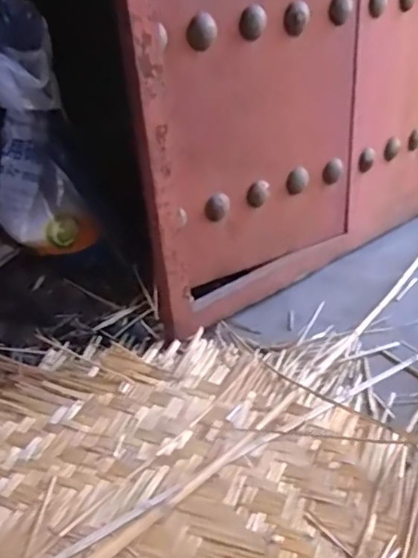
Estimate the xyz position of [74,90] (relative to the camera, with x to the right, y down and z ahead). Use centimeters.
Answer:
(-28.0, -37.4, 125.8)

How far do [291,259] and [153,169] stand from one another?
543mm

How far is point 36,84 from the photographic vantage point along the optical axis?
117.2 centimetres

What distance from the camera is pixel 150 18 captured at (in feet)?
3.375

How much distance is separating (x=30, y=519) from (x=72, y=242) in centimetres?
68.7

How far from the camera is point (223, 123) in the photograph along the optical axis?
128.7 cm

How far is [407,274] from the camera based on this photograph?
4.854ft

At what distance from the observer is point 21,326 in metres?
1.296

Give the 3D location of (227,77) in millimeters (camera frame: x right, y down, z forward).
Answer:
(36, -398, 1258)

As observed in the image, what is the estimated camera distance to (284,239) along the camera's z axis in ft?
4.863

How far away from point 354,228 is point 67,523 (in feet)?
3.704

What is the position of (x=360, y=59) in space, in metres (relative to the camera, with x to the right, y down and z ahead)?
(0.352, -0.492, 1.435)

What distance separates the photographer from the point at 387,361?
1.199 m

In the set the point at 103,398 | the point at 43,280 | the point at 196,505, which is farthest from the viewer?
the point at 43,280

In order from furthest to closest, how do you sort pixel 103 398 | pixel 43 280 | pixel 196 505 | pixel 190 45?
pixel 43 280 → pixel 190 45 → pixel 103 398 → pixel 196 505

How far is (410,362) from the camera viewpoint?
3.646 ft

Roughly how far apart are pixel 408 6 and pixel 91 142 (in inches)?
31.96

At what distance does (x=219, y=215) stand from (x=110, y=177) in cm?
26.3

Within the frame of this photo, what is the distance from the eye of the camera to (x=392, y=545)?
2.421ft

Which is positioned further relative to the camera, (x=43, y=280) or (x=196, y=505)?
(x=43, y=280)

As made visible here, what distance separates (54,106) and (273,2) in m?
0.485

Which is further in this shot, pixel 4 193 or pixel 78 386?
pixel 4 193

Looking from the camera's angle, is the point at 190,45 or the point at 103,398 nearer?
the point at 103,398
